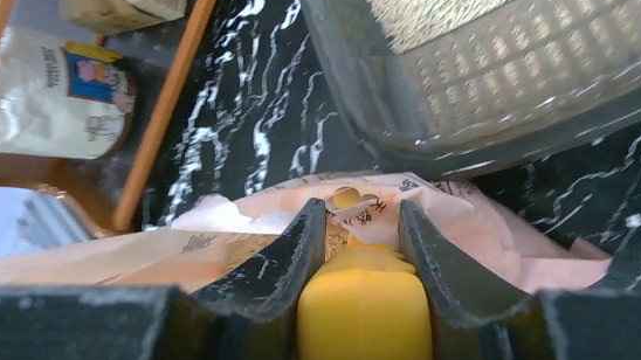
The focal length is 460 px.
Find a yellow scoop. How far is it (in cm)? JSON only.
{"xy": [364, 323], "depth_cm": 7.4}
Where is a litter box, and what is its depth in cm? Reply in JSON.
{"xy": [627, 33], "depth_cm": 18.6}
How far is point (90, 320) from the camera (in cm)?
3.3
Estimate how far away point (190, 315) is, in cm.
4.0
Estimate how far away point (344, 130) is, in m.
0.360
